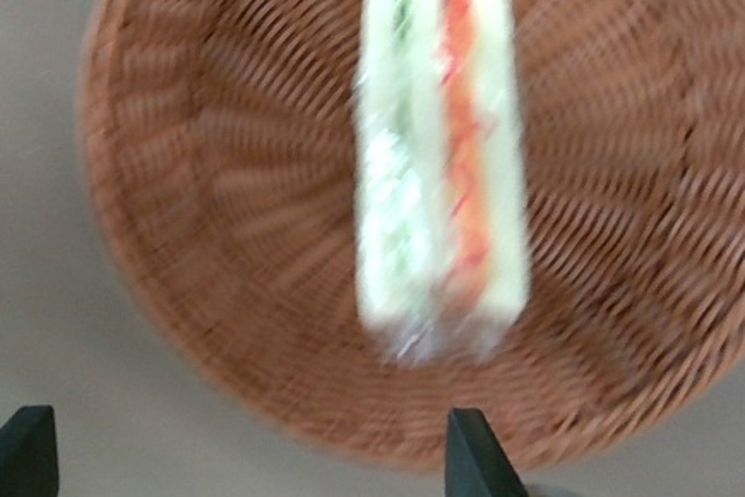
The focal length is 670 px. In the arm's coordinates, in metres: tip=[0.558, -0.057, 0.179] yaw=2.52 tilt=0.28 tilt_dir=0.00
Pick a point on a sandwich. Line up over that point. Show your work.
Sandwich: at (442, 136)
Going straight down, the gripper lands at: (358, 201)
Offset right in the image ≈ 0.040 m
Offset up in the image ≈ 0.053 m
Image right, in the arm's axes = (cos(yaw), sin(yaw)) = (cos(2.52), sin(2.52)) = (-0.813, 0.582)
Image up, in the arm's axes = (-sin(yaw), cos(yaw)) = (-0.582, -0.813)
Move = offset right * image right + offset up * image up = 0.040 * (-0.813, 0.582) + 0.053 * (-0.582, -0.813) = (-0.063, -0.020) m
New position = tip + move = (0.558, -0.057) + (-0.063, -0.020) = (0.495, -0.077) m
Distance to move = sqrt((-0.063)^2 + (-0.020)^2) = 0.066 m
Lined up to begin with (within 0.02 m)? 0.066 >= 0.02, so no
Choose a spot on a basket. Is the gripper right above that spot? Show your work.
Basket: at (218, 127)
Going straight down, the gripper lands at: (358, 201)
Offset right in the image ≈ -0.069 m
Offset up in the image ≈ 0.034 m
Image right, in the arm's axes = (cos(yaw), sin(yaw)) = (cos(2.52), sin(2.52)) = (-0.813, 0.582)
Image up, in the arm's axes = (-sin(yaw), cos(yaw)) = (-0.582, -0.813)
Move = offset right * image right + offset up * image up = -0.069 * (-0.813, 0.582) + 0.034 * (-0.582, -0.813) = (0.036, -0.068) m
New position = tip + move = (0.558, -0.057) + (0.036, -0.068) = (0.594, -0.125) m
Distance to move = sqrt(0.036^2 + (-0.068)^2) = 0.077 m
Lined up (within 0.02 m)? 0.077 >= 0.02, so no
